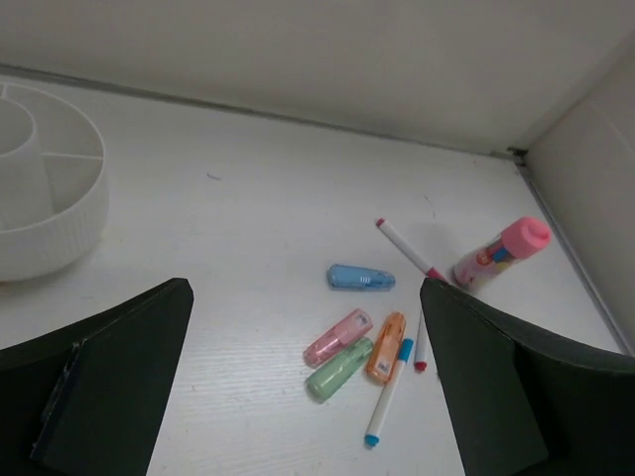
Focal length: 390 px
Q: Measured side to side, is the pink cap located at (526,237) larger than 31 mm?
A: Yep.
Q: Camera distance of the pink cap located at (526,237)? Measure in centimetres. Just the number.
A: 42.9
